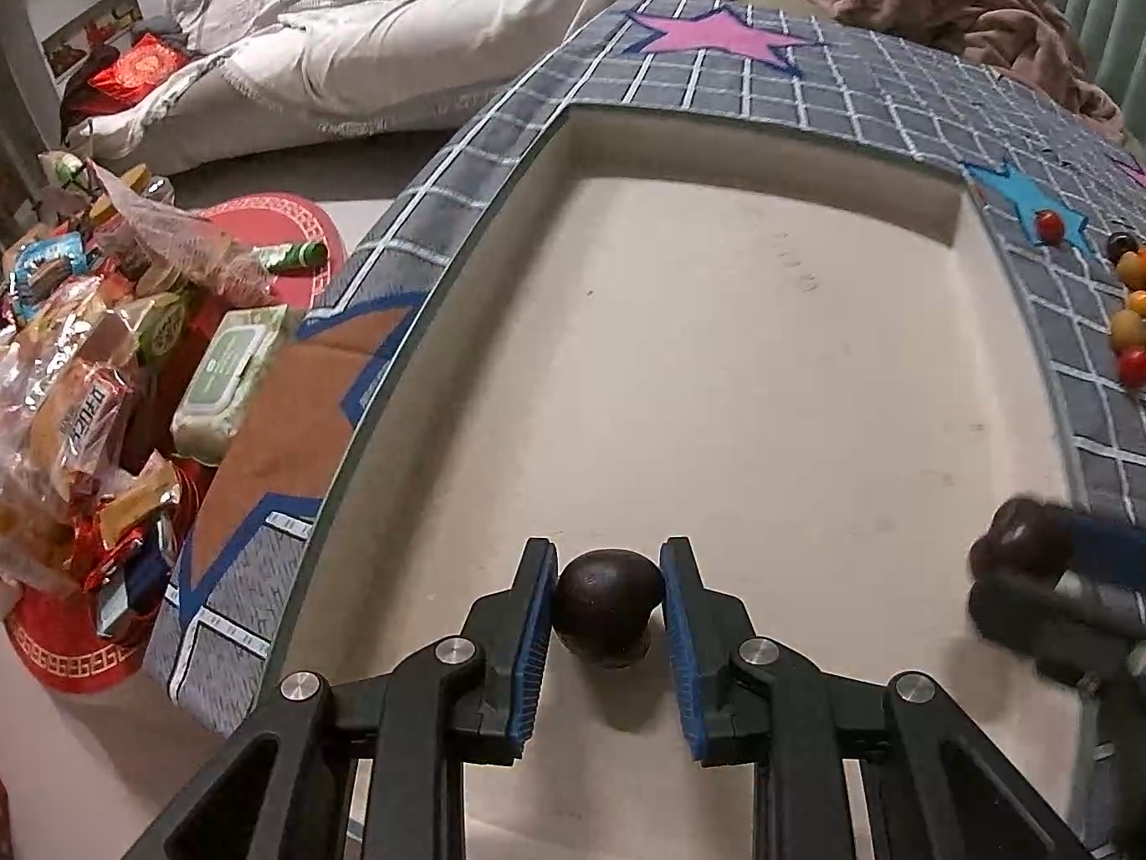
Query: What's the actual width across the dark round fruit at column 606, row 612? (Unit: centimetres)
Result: It's about 2.1 cm across.
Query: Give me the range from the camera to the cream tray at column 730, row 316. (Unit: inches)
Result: Maybe 7.2 in.
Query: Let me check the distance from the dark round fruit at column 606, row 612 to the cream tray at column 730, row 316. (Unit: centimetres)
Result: It's about 12.0 cm.
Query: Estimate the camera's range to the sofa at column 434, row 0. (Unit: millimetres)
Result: Looks like 839 mm.
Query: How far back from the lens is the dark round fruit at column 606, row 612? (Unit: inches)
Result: Approximately 4.0 in.
